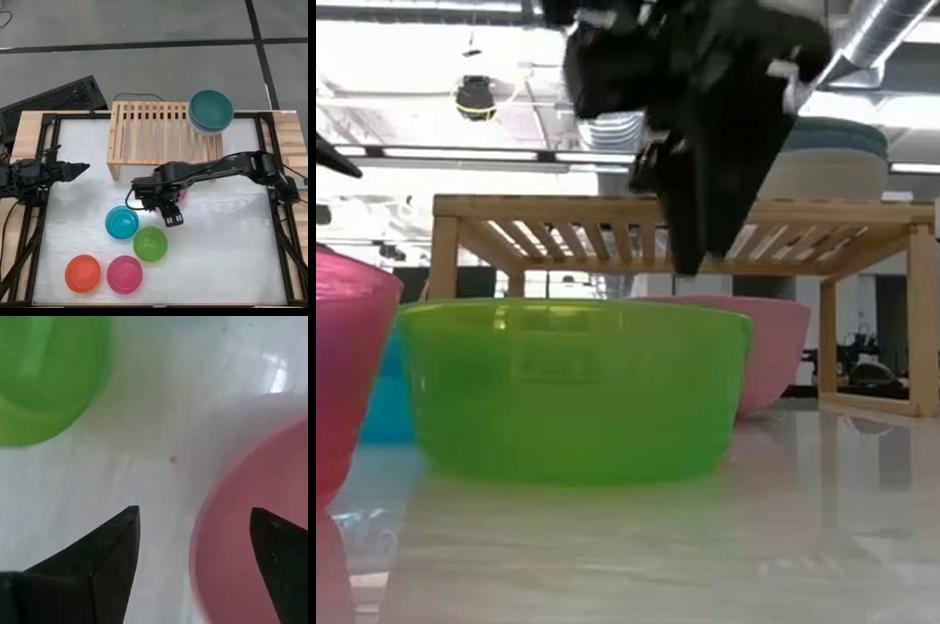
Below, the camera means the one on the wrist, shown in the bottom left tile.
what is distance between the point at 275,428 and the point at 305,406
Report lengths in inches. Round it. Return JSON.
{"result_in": 1}
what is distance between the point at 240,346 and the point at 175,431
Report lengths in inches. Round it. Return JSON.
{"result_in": 3}
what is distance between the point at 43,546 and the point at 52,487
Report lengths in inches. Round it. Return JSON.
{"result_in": 2}
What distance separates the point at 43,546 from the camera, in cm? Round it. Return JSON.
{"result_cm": 23}
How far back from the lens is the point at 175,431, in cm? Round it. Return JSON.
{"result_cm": 19}
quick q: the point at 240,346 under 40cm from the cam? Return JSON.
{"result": true}
